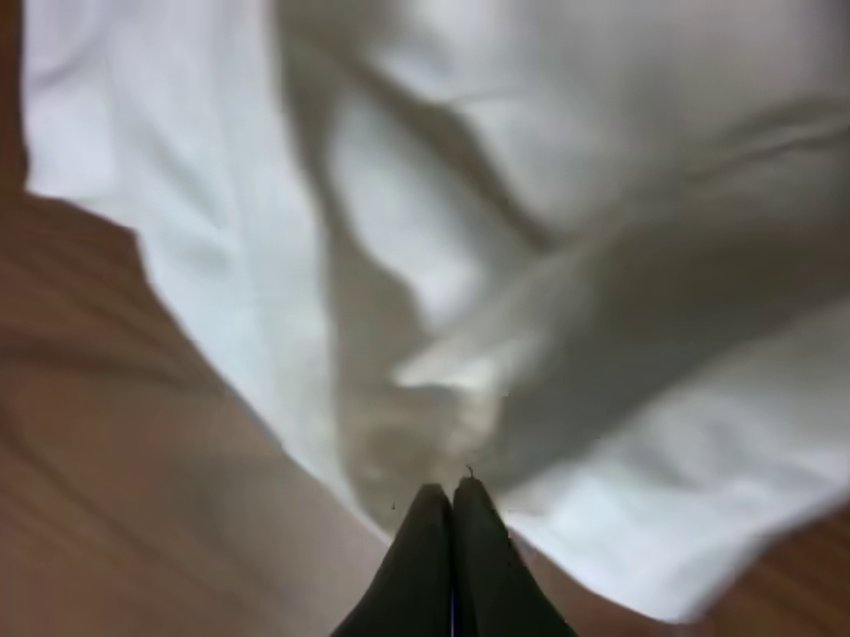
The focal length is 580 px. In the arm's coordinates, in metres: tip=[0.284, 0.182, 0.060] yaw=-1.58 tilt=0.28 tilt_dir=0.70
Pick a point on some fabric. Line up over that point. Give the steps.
Fabric: at (532, 257)
Where the gripper would land: (488, 402)
Offset right in the picture: about 0.010 m
Offset up in the picture: about 0.038 m
Picture right, in the arm's axes = (cos(yaw), sin(yaw)) = (cos(-1.58), sin(-1.58)) = (-0.009, -1.000)
Picture up, in the arm's axes = (-sin(yaw), cos(yaw)) = (1.000, -0.009)
Move = offset right * picture right + offset up * picture up = 0.010 * (-0.009, -1.000) + 0.038 * (1.000, -0.009) = (0.038, -0.010) m
Goal = tip + move = (0.284, 0.182) + (0.038, -0.010) = (0.322, 0.172) m
Distance to move = sqrt(0.038^2 + (-0.010)^2) = 0.039 m
Lined up to begin with (within 0.02 m)? 0.039 >= 0.02, so no
